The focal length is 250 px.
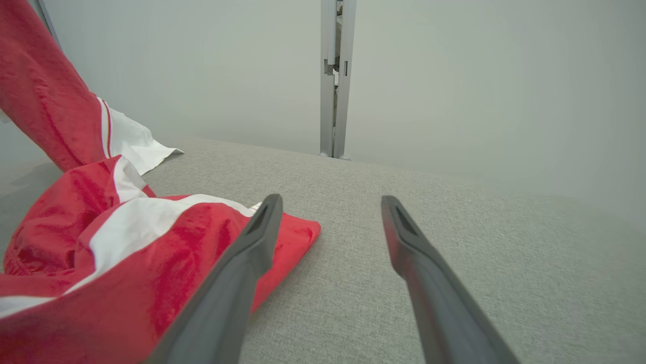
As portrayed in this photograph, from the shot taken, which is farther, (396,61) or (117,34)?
(117,34)

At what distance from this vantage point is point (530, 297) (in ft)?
0.71

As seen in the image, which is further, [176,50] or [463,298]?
[176,50]

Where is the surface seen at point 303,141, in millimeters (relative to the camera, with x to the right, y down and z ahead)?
(-60, -124, 772)

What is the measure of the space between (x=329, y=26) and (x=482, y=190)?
50.8 centimetres

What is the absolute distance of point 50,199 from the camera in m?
0.22

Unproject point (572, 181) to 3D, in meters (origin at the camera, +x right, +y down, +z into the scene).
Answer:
(0.640, -0.001, 0.621)

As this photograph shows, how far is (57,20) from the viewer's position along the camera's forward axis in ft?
2.54

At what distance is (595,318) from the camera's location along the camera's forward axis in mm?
200

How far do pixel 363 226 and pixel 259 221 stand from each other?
0.680ft

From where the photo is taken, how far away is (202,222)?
18.8 centimetres

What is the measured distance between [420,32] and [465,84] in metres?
0.16

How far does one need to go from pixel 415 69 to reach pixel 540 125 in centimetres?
32.6

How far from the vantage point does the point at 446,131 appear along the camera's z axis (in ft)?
2.13

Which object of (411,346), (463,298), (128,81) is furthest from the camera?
(128,81)

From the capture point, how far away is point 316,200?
0.32 m

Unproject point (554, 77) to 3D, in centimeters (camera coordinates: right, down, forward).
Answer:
(51.1, -23.0, 53.2)

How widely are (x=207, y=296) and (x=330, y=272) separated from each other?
18.0 centimetres

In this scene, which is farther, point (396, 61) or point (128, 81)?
point (128, 81)

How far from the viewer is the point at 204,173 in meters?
0.38

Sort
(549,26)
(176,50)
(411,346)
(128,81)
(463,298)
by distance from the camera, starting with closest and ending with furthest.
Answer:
(463,298) < (411,346) < (549,26) < (176,50) < (128,81)

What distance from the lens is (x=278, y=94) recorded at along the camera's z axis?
71.9 centimetres

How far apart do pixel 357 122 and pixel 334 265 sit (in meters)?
0.54
